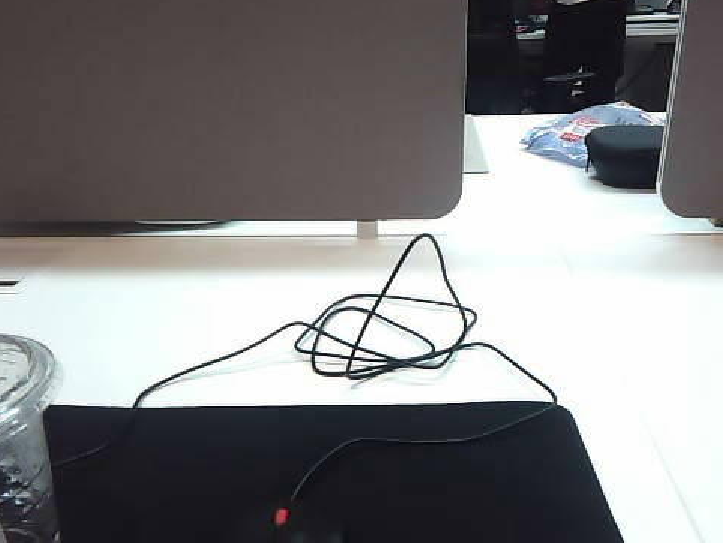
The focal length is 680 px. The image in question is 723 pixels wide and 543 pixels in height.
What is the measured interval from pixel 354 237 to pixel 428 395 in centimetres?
32.4

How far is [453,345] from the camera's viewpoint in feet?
1.653

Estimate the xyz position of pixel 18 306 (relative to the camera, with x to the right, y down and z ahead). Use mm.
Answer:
(-299, 31, 609)

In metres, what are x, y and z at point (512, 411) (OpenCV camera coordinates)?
(0.095, 0.088, 0.422)

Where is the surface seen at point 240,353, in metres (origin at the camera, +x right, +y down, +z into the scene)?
(-0.091, 0.062, 0.513)

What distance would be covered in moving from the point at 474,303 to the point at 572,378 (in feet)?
0.443

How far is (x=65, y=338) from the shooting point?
1.801ft

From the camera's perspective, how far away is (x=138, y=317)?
1.901 ft

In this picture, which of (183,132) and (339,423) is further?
(183,132)

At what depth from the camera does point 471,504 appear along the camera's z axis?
34.5 centimetres

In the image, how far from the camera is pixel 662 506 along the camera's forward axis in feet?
1.126

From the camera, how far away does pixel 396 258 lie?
68.4cm

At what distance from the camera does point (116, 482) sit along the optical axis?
374 millimetres

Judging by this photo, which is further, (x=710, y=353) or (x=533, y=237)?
(x=533, y=237)

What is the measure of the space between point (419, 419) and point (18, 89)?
1.794 ft

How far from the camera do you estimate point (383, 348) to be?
513mm

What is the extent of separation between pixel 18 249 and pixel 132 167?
0.156 metres

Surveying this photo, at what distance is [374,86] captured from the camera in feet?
2.196

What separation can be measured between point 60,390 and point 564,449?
0.336m

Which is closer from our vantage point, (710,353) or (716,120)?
(710,353)

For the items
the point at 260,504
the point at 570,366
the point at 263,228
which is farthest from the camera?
the point at 263,228

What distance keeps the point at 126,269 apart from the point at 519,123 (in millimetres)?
865

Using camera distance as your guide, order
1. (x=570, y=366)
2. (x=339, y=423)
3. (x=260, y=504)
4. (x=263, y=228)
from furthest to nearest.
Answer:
(x=263, y=228), (x=570, y=366), (x=339, y=423), (x=260, y=504)
